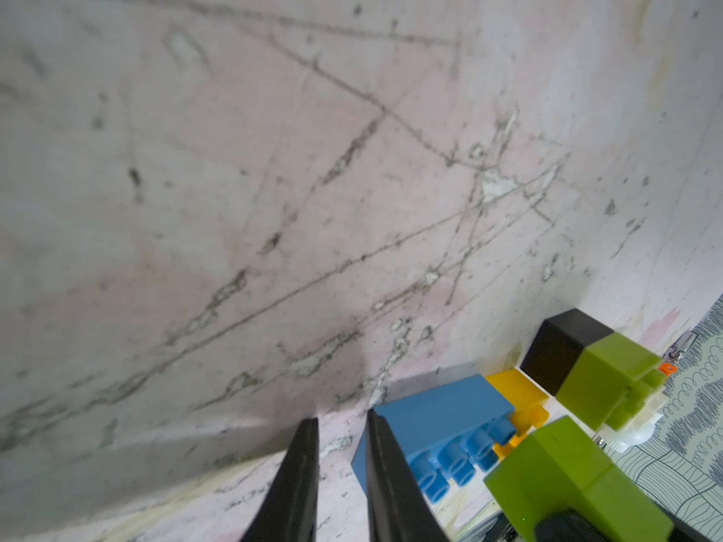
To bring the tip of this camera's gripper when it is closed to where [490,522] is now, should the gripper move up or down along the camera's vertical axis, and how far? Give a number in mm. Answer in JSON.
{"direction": "down", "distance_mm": 213}

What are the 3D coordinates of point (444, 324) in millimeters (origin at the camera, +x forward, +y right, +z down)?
(109, 29, 17)

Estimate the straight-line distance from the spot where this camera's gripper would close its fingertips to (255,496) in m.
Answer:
0.035

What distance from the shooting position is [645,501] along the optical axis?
0.352 ft

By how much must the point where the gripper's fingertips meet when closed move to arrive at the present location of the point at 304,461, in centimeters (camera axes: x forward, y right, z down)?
(-2.1, -0.8, -0.4)

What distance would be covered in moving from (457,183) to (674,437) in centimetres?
76.8

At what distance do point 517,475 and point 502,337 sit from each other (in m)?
0.049

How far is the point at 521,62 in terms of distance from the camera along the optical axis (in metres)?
0.073

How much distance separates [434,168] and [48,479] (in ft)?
0.336

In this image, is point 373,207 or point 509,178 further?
point 509,178

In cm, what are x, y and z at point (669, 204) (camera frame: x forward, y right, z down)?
(17.3, 16.5, -3.4)

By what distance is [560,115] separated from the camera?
0.089 metres

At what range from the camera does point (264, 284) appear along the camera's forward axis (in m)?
0.063

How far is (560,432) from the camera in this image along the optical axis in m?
0.118

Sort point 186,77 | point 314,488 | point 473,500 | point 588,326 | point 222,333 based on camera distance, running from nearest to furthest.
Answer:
point 186,77, point 222,333, point 314,488, point 588,326, point 473,500

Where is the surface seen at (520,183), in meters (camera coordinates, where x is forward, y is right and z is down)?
(0.094, 0.048, -0.025)

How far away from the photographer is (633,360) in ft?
0.462

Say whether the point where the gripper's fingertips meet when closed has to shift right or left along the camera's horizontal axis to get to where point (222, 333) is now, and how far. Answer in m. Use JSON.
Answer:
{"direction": "left", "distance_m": 0.024}

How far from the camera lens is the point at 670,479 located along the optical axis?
1.860 ft

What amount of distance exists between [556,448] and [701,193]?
0.188 m

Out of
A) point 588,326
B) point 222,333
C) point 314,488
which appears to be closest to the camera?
point 222,333

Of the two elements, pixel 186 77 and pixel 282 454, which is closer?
pixel 186 77

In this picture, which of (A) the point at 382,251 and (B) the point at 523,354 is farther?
(B) the point at 523,354

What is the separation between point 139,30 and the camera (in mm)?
36

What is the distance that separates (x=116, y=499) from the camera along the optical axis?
69 millimetres

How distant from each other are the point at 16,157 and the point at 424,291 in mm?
88

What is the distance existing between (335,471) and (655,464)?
75.0cm
